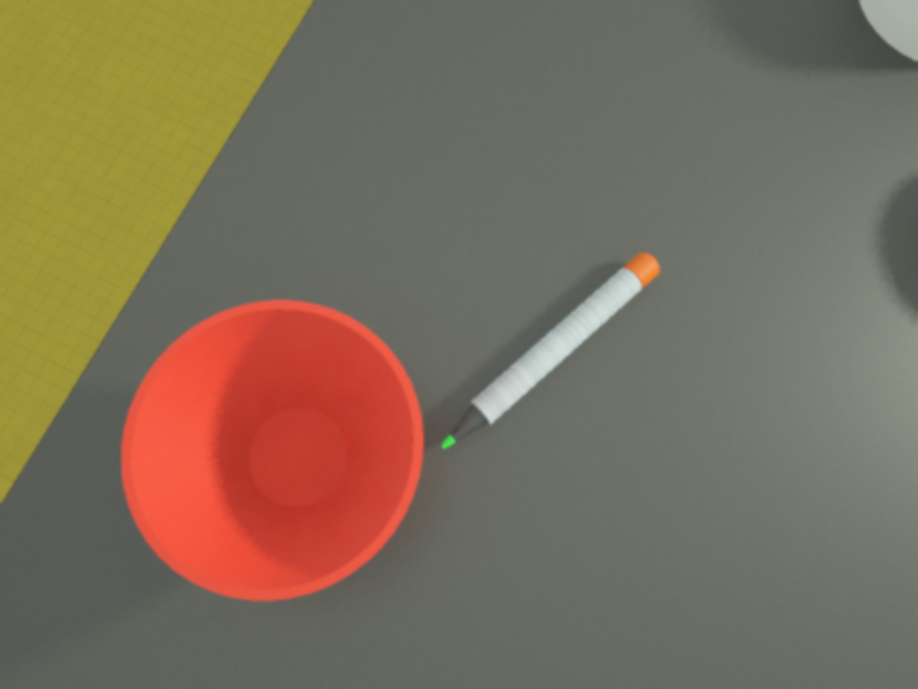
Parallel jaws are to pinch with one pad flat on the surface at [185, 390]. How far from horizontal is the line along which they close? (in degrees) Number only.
29

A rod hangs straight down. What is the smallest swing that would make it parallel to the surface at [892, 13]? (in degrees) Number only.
0

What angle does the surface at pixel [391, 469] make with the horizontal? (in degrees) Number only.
60

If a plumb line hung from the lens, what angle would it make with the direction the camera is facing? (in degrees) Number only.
15

